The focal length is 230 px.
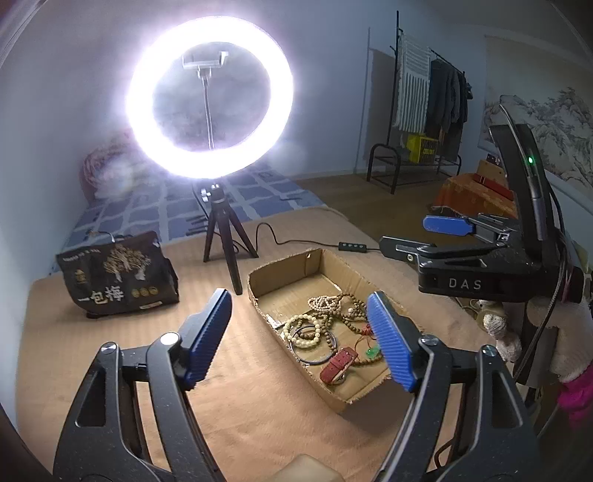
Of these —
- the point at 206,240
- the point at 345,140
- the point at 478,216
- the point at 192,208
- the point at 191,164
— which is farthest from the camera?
the point at 345,140

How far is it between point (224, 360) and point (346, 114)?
6.764 ft

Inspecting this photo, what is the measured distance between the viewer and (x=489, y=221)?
0.160m

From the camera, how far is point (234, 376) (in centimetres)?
27.1

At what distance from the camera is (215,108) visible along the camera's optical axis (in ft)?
0.970

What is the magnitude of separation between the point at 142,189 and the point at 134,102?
81.5 cm

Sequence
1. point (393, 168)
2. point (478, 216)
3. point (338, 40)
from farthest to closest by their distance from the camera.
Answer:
1. point (393, 168)
2. point (338, 40)
3. point (478, 216)

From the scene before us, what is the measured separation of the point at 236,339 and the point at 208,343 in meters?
0.278

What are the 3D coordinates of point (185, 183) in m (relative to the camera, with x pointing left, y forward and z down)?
(0.510, 0.937, -0.231)

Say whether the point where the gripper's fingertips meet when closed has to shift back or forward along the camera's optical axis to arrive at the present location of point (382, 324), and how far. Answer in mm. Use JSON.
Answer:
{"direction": "back", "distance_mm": 35}

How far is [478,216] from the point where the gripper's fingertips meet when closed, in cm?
20.3

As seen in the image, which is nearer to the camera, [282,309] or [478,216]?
[478,216]

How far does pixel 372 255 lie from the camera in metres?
0.530

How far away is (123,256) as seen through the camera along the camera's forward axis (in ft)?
0.985

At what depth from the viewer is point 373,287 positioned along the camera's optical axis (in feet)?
1.174

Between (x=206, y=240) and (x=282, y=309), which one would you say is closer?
(x=282, y=309)

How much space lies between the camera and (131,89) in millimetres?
216

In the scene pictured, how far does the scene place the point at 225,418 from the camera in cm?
21.4

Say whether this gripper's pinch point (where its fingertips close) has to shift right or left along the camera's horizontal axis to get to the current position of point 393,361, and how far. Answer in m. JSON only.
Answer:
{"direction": "right", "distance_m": 0.040}

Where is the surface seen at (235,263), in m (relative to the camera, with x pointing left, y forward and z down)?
(0.116, 0.415, 0.054)

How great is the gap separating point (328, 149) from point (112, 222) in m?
1.774

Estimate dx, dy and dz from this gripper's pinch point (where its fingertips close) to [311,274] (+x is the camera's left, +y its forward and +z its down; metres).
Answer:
(-0.028, 0.329, 0.047)

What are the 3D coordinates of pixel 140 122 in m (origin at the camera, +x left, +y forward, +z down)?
(0.236, 0.253, -0.168)

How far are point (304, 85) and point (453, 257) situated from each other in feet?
5.967

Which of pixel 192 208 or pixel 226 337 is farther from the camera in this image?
pixel 192 208

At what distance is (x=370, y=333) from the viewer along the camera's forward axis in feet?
1.098

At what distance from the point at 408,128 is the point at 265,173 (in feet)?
4.766
